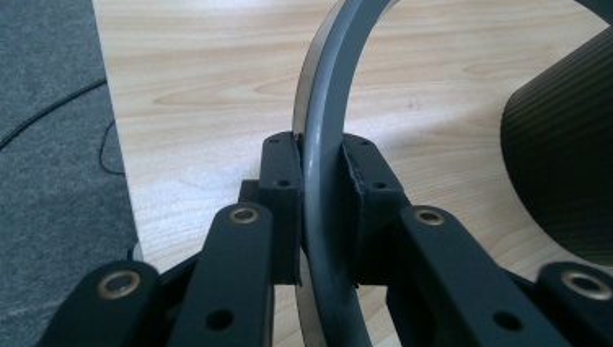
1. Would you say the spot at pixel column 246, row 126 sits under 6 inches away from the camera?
no
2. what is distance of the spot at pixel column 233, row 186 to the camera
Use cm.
24.7 centimeters
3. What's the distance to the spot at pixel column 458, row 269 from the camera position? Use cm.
6.2 centimeters
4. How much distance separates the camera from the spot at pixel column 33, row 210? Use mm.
733 millimeters
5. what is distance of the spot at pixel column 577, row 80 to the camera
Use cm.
28.7 centimeters
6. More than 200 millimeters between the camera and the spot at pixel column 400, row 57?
yes
